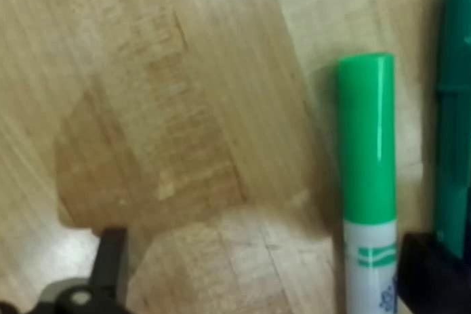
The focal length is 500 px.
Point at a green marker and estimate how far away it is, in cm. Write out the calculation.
Pixel: (364, 71)
Opposite edges: (343, 208), (396, 207)
Size in the image = √((396 - 343)² + (208 - 207)²) = 53 px
Physical size ≈ 1.4 cm
Depth = focal length · physical size / size in the image = 500 · 1.4 / 53 = 13.2 cm
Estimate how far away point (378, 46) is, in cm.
13.8
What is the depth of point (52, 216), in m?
0.152
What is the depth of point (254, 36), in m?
0.137
